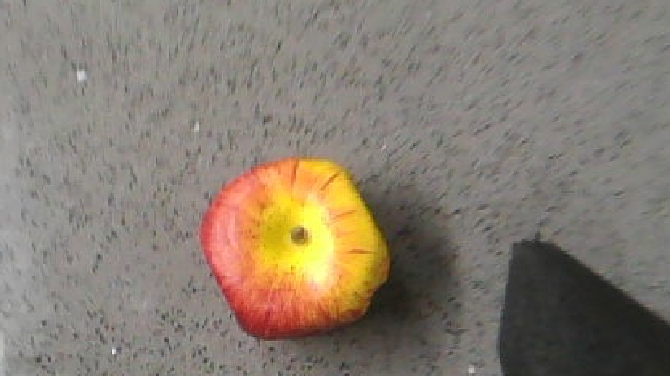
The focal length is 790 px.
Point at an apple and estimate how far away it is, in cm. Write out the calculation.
Position in the image: (296, 248)
Opposite edges: (254, 167), (334, 326)
Apparent span = √((334 − 254)² + (326 − 167)²) = 178 px
True span ≈ 6.2 cm
Distance from the camera = focal length × true span ÷ apparent span = 790 × 6.2 ÷ 178 = 27.5 cm
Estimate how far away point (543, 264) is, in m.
0.106
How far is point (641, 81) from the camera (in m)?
0.350
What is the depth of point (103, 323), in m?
0.330
